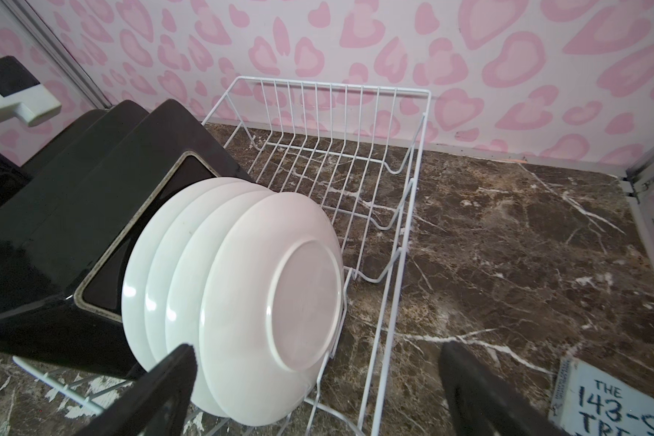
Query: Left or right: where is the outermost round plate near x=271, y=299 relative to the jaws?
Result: left
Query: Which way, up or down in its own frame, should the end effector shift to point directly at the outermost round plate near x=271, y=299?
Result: down
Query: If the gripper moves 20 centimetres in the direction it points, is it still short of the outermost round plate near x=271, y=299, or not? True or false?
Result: false
